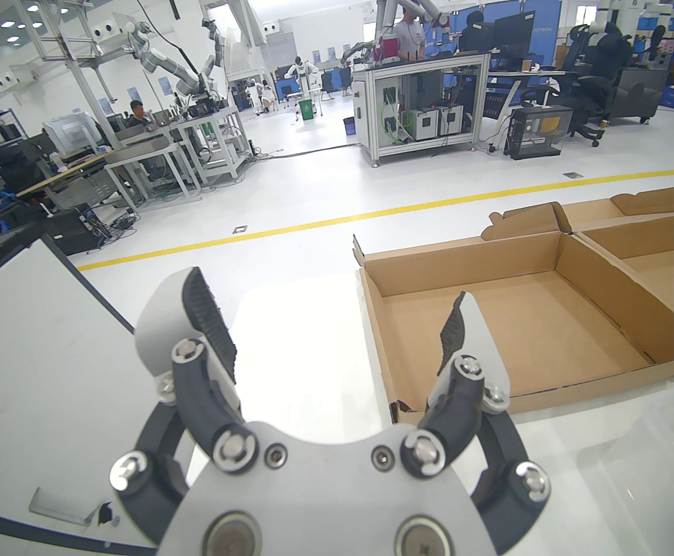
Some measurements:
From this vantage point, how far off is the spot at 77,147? 2796 millimeters
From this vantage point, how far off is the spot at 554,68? 2505 millimeters
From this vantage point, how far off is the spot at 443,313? 370 millimeters
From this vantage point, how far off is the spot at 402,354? 331 millimeters
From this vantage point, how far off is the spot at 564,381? 264 millimeters
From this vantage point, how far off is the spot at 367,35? 5315 millimeters
